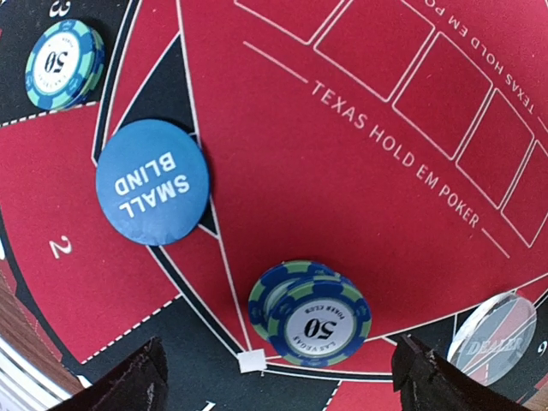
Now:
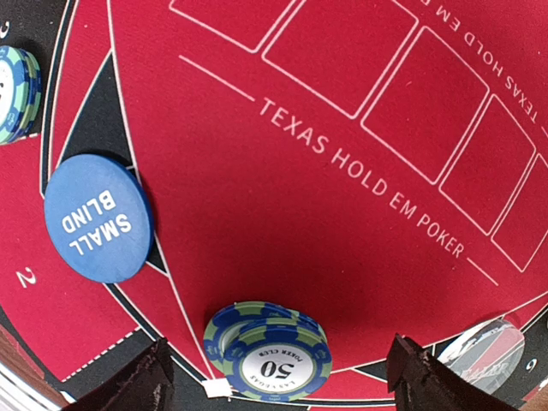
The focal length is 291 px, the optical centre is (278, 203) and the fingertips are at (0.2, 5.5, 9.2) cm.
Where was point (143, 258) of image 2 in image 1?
[197, 218]
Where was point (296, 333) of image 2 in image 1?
[341, 287]
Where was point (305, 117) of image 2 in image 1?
[348, 98]
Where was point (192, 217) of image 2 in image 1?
[247, 180]
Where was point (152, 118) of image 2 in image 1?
[217, 92]
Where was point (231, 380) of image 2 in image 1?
[274, 342]
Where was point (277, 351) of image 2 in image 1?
[322, 307]
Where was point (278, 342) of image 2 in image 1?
[324, 297]
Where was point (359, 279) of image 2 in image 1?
[392, 242]
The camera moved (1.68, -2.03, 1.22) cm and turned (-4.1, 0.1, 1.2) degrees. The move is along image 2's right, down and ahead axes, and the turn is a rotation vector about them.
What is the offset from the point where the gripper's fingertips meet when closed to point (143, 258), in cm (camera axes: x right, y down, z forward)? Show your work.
In image 1: (197, 218)
Lens distortion: noticeable, but triangulation still works here
Without the rotation = (197, 218) rotated by (4.1, -0.1, -1.2) degrees = (197, 199)
Parallax in y = 199 - 258 = -59 px
Pixels from centre = 199 - 203 = -4 px
Depth = (focal length · move down - pixels from centre · move ahead) / parallax = (291 · (-2.03) - (-4) · 1.22) / (-59) = (-590.73 - (-4.88)) / (-59) = -585.85 / (-59) = 9.9 cm
Right of the camera ≈ -5.0 cm
Down from the camera ≈ 2.1 cm
From the fingertips = (right, down, depth) - fingertips = (-5.0, 2.1, 9.9) - (0.2, 5.5, 9.2) = (-5.2, -3.4, 0.7) cm
Is that point where the fingertips would close? no
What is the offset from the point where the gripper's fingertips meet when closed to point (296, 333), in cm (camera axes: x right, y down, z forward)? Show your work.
In image 1: (341, 287)
Lens distortion: too large to triangulate
Estimated depth ≈ 8.9 cm
Right of the camera ≈ 0.6 cm
Down from the camera ≈ 4.3 cm
From the fingertips = (right, down, depth) - fingertips = (0.6, 4.3, 8.9) - (0.2, 5.5, 9.2) = (0.4, -1.2, -0.3) cm
Is that point where the fingertips would close? maybe
